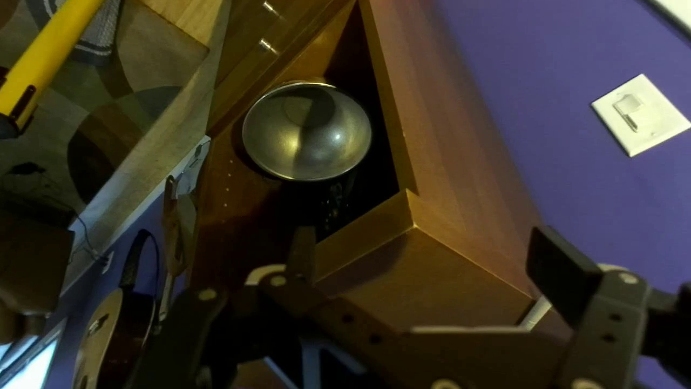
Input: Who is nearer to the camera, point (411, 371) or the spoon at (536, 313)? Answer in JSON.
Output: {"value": "point (411, 371)"}
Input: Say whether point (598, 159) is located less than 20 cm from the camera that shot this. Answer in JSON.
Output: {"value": false}
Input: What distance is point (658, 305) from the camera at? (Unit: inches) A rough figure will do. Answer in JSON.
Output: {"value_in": 4}
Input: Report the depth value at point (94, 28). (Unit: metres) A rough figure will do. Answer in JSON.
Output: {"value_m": 1.47}
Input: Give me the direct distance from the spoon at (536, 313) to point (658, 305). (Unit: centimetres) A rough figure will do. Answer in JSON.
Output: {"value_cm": 31}
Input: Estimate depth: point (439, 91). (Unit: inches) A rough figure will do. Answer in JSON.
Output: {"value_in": 20}
